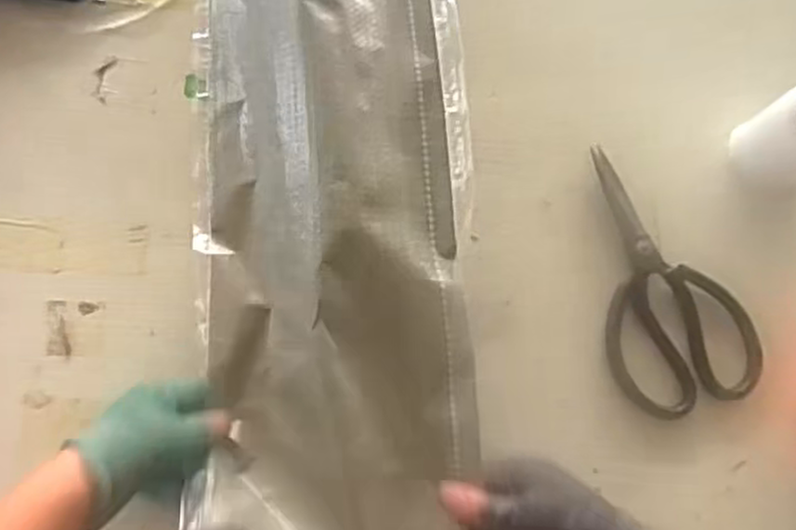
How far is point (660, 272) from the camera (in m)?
0.575
